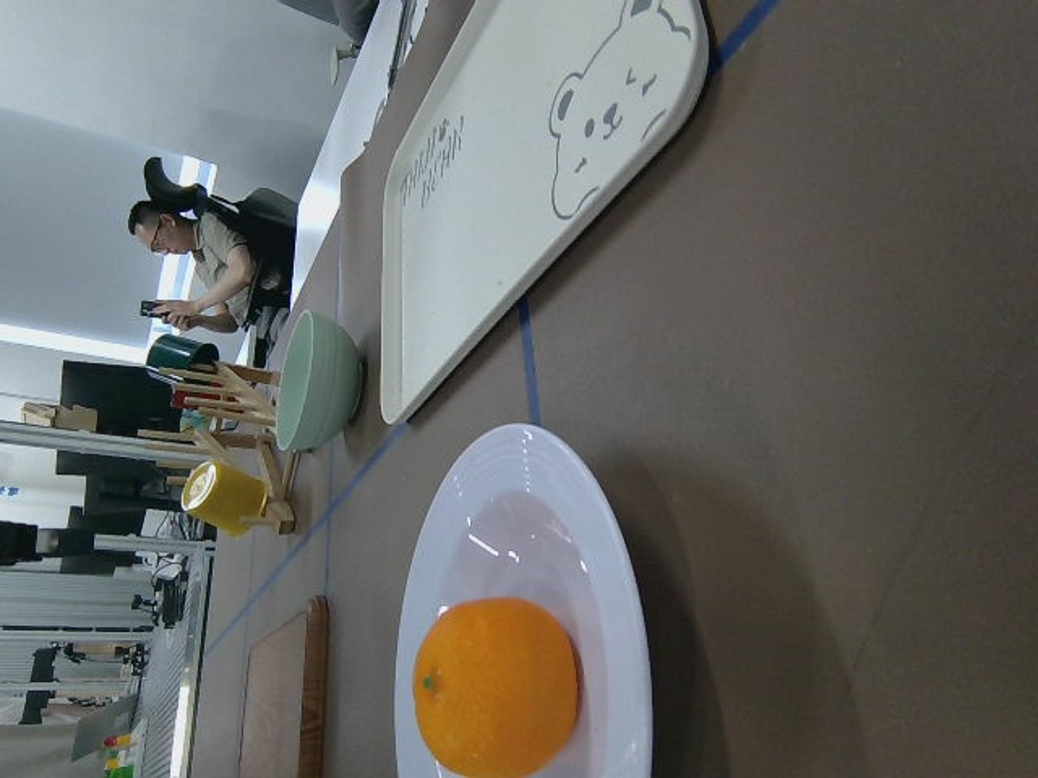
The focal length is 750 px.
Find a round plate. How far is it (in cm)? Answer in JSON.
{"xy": [521, 522], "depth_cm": 34.5}
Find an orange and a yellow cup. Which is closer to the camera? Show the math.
Orange: at (495, 665), depth ≈ 29.2 cm
Yellow cup: at (221, 495), depth ≈ 84.8 cm
Comparison: 29.2 < 84.8
Closer to the camera: orange
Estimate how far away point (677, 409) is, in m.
0.292
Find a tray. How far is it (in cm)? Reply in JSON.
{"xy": [553, 98], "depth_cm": 42.8}
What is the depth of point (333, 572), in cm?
69.2
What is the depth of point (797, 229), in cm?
25.2
